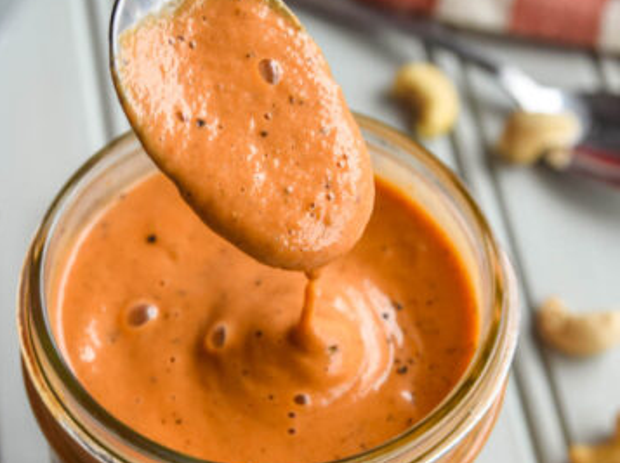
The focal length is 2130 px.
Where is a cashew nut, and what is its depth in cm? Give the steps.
Position in the image: (539, 137)
Edge pixels: (497, 143), (580, 132)
Span in pixels = √((580 − 497)² + (143 − 132)²) = 84 px
Physical span ≈ 2.1 cm
Depth = focal length × physical span ÷ span in pixels = 2130 × 2.1 ÷ 84 = 53.2 cm
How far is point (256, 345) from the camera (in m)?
0.383
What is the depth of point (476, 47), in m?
0.554
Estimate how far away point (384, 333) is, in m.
0.389
